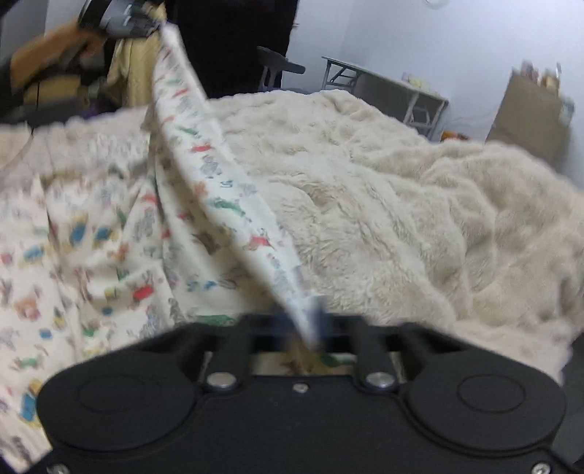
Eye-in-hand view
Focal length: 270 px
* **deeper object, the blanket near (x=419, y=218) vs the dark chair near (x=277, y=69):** The dark chair.
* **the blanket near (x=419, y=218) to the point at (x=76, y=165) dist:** 66.3cm.
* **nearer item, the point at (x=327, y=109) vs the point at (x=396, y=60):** The point at (x=327, y=109).
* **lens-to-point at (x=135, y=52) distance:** 90.7cm.
